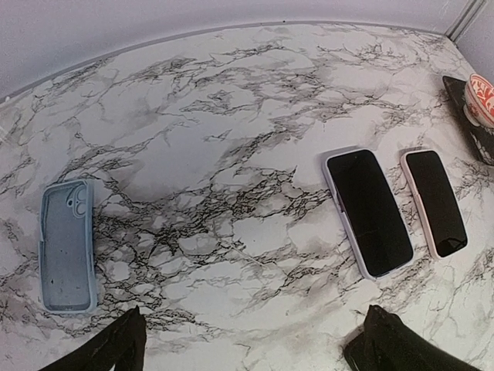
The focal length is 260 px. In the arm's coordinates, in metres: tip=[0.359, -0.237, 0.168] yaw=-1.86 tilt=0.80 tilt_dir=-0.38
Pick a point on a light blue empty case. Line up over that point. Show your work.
Light blue empty case: at (68, 246)
Where the gripper would land: (239, 302)
Error right in the picture ≈ -0.195 m
Error up in the picture ≈ 0.046 m
Picture right, in the arm's axes = (cos(yaw), sin(yaw)) = (cos(-1.86), sin(-1.86)) = (-0.285, -0.958)
Picture up, in the arm's axes = (-sin(yaw), cos(yaw)) = (0.958, -0.285)
Move = error right * picture right + error up * picture up = -0.195 * (-0.285, -0.958) + 0.046 * (0.958, -0.285) = (0.100, 0.174) m
New position = tip + move = (0.359, -0.237) + (0.100, 0.174) = (0.459, -0.063) m
Length of the move = sqrt(0.100^2 + 0.174^2) = 0.201 m
Lined up already (within 0.02 m)? 0.201 >= 0.02, so no
